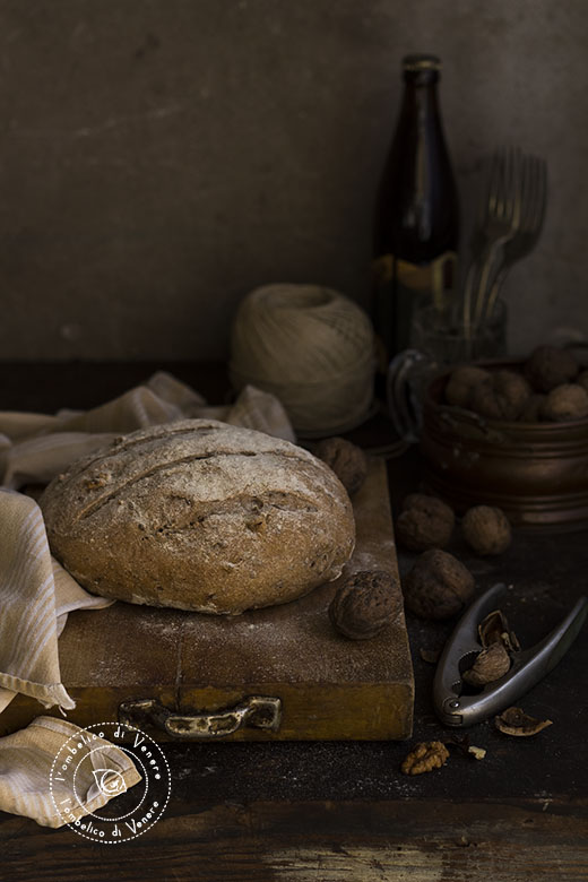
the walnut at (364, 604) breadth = 0.034 m
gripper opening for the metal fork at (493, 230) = 0.027 m
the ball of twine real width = 0.093 m
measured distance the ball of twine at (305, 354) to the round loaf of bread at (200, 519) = 0.277 m
